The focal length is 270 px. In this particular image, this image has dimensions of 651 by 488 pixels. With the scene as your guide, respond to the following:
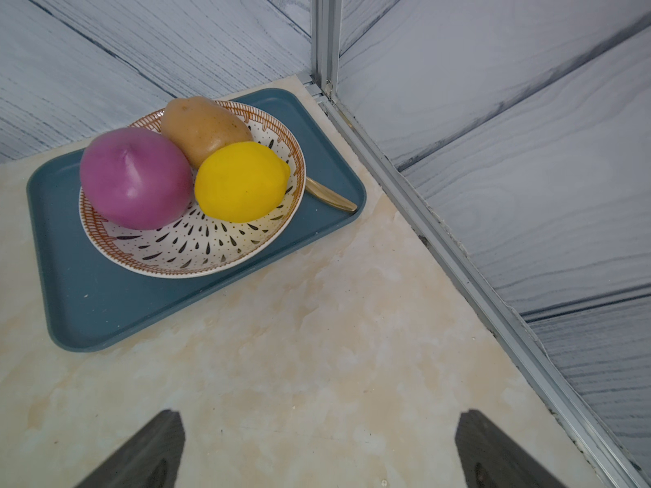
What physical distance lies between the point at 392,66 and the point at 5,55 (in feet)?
1.319

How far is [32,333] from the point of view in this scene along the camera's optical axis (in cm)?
23.2

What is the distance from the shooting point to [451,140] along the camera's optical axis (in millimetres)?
302

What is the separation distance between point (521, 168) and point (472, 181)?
49 mm

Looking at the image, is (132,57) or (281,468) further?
(132,57)

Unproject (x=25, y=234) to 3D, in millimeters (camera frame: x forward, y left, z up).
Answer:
(274, 297, 9)

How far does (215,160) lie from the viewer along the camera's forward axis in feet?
0.749

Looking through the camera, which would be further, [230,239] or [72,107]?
[72,107]

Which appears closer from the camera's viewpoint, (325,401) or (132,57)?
(325,401)

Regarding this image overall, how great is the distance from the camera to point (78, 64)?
30.9cm

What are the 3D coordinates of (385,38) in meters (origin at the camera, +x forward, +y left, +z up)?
(0.329, -0.071, 0.226)

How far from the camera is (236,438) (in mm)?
203

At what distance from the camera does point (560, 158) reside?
0.225 meters

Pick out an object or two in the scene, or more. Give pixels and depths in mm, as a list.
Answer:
- purple onion [135, 176]: 215 mm
- lemon [243, 180]: 225 mm
- patterned plate [195, 249]: 253 mm
- blue tray [81, 296]: 243 mm
- potato [203, 127]: 252 mm

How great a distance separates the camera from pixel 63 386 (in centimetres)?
21.5

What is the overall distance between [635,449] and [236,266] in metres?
0.388

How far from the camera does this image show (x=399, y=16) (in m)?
0.304

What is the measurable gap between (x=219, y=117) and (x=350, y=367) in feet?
0.790
